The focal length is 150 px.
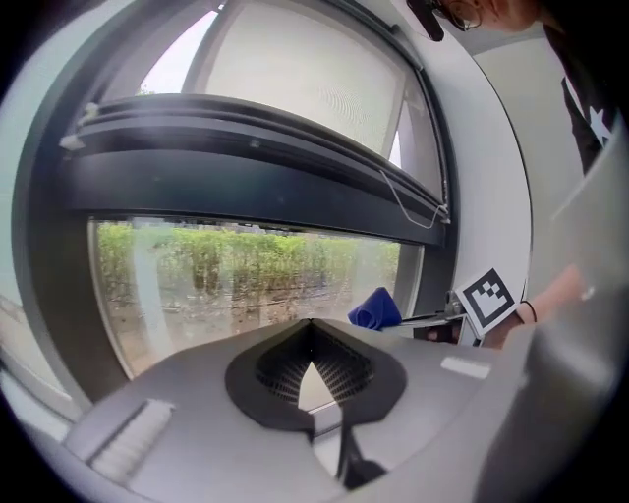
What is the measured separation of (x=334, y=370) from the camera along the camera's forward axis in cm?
8.0

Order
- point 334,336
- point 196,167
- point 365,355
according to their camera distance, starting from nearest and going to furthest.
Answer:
point 365,355 → point 334,336 → point 196,167

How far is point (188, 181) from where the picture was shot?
0.371ft

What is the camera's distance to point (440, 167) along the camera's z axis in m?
0.37

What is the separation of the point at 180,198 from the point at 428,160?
0.69m

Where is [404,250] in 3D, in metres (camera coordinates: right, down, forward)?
(0.347, 0.003, 0.511)

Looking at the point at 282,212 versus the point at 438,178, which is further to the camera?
the point at 438,178

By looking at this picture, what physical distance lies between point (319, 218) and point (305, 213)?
0.83 inches

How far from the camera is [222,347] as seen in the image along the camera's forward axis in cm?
6.2

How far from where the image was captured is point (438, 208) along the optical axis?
1.098 feet

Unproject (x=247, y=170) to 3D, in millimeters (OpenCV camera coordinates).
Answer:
(-69, -83, 139)

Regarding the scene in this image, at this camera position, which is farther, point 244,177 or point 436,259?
point 436,259

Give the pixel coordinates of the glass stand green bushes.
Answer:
(247, 260)

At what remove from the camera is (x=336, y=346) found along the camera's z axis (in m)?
0.08

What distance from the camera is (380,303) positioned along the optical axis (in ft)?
0.68

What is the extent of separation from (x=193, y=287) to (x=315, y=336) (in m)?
0.26

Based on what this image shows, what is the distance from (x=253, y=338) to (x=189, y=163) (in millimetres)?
168

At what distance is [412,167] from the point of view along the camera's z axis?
500 millimetres
